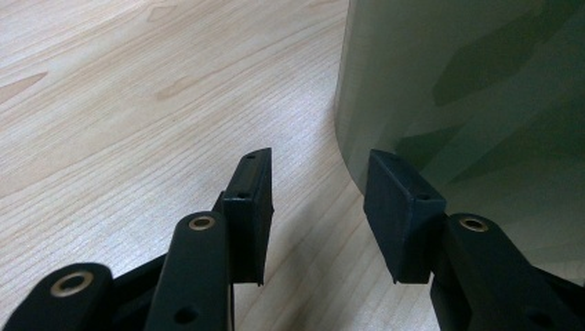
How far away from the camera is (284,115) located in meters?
0.16

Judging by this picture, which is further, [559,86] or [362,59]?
[362,59]

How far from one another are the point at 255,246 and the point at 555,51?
0.268ft

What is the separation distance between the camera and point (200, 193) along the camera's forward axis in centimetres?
13.6

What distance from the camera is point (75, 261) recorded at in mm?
120

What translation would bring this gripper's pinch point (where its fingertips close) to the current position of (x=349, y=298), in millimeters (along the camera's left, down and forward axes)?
(-13, 46, 7)

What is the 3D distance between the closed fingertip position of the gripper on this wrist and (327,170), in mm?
33

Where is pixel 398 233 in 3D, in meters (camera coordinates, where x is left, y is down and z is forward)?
(-0.028, 0.018, 0.080)

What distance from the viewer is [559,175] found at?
7.0cm

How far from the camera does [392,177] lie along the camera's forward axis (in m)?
0.09

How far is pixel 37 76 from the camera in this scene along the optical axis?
0.16 metres

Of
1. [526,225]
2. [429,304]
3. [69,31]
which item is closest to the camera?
[526,225]

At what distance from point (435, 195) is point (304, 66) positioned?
0.12 meters

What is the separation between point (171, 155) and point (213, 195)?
0.03 metres

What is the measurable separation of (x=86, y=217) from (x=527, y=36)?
162 millimetres

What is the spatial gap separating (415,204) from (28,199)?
0.16m

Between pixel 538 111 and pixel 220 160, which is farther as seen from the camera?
pixel 220 160

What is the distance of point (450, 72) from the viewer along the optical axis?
83 mm

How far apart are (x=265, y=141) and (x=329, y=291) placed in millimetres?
75

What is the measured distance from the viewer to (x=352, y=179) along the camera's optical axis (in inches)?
5.67

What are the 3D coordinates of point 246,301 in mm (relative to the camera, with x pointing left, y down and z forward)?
(18, 53, 117)

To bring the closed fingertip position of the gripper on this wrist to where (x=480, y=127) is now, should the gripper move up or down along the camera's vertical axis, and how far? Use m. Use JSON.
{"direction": "up", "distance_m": 0.019}

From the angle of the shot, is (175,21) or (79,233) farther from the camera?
(175,21)

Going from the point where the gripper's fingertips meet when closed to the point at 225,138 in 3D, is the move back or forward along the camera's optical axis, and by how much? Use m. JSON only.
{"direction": "forward", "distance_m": 0.036}

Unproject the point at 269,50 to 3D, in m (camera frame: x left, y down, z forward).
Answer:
(0.014, -0.069, 0.179)

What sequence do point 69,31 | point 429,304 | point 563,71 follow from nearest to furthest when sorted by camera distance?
point 563,71
point 429,304
point 69,31

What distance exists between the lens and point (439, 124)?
96mm
